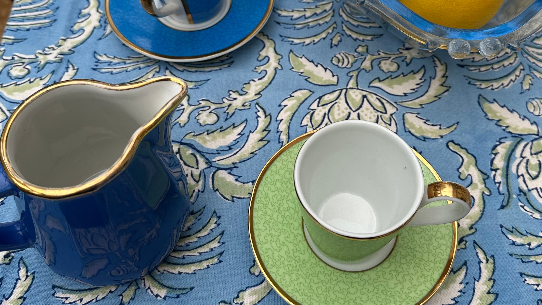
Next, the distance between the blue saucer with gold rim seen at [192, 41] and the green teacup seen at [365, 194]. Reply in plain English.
Around 16.2 cm, point to point.
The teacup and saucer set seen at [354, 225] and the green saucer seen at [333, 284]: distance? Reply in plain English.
Somewhere around 3.6 cm.
